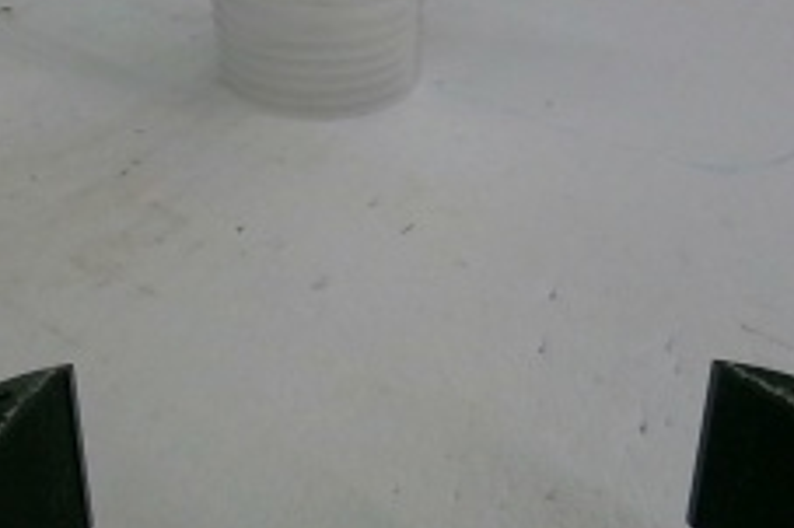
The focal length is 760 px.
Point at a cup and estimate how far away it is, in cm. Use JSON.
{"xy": [316, 8], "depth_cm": 22.0}
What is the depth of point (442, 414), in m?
0.155
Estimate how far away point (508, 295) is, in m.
0.181
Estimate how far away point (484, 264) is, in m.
0.189
